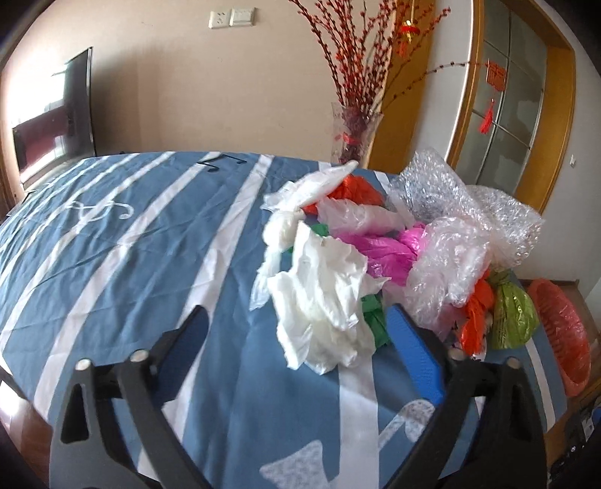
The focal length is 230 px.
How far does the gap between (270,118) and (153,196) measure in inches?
25.14

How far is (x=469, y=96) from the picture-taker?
613 millimetres

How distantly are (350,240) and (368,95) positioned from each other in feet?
1.37

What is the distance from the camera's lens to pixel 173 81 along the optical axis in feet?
2.17

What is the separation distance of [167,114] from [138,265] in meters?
0.89

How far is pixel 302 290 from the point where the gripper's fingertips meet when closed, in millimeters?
10

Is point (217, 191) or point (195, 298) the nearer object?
point (195, 298)

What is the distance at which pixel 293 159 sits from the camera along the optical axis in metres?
0.50

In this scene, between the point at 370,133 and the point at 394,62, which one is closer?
the point at 370,133

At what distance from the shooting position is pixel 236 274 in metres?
0.22

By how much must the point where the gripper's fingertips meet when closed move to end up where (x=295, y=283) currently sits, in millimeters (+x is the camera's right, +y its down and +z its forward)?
(-2, -13, 6)

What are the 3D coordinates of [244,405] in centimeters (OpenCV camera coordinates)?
(-3.7, 10.8, 12.7)

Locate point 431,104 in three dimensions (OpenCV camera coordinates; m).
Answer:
(0.533, -0.572, 0.690)

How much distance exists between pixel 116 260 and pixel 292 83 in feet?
2.66

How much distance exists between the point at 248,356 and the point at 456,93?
1105mm

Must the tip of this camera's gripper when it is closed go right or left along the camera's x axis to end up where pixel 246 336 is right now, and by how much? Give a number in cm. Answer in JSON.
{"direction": "left", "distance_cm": 4.2}

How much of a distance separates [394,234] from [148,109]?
1088 millimetres

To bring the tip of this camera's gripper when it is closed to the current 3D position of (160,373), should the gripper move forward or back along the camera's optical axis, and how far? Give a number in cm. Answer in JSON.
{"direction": "back", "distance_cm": 7.3}

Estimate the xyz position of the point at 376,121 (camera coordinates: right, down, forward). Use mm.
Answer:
(194, -313, 497)

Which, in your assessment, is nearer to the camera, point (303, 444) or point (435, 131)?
point (303, 444)

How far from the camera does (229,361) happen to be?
0.496 feet

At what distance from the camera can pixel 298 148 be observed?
0.87m

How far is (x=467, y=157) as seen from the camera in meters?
1.07

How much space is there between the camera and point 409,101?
0.68 meters

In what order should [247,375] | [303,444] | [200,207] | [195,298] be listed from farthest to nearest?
[200,207] > [195,298] > [247,375] > [303,444]

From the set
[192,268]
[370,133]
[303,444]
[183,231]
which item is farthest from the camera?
[370,133]

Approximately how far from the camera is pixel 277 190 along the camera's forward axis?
368 millimetres
